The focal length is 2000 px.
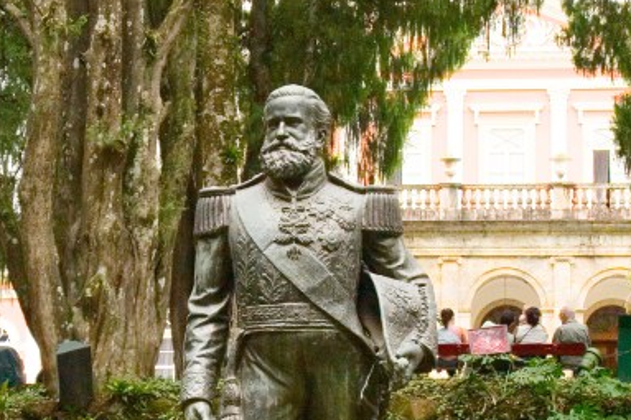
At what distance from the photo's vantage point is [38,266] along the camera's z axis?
15106mm

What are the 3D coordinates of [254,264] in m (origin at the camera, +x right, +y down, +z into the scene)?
(-0.23, 0.21, 7.70)

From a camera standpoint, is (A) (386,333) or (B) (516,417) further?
(B) (516,417)

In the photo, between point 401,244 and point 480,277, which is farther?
point 480,277

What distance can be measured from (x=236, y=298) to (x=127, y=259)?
8.05 meters

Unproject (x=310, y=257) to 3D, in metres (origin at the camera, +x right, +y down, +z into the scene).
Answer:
(-0.02, 0.18, 7.67)

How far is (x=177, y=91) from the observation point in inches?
734

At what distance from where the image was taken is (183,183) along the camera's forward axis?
17.8m

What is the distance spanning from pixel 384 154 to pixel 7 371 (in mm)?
7708

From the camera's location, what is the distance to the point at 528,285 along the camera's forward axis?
3975 centimetres

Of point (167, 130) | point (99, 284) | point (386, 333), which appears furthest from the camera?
point (167, 130)

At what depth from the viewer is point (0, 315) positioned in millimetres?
39555

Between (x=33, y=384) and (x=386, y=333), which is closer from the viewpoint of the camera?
(x=386, y=333)

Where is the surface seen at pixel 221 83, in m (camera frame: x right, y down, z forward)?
(-0.82, -1.11, 17.54)

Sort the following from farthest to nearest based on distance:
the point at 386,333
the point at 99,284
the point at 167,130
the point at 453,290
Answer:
1. the point at 453,290
2. the point at 167,130
3. the point at 99,284
4. the point at 386,333

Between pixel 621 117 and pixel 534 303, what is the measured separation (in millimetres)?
17663

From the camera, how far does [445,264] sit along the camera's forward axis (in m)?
39.6

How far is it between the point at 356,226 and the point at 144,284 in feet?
27.4

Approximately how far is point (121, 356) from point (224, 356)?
8.09m

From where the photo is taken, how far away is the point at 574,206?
39.8 metres

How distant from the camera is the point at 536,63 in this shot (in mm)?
43652

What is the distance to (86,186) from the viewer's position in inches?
621

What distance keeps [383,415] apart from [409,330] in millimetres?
374
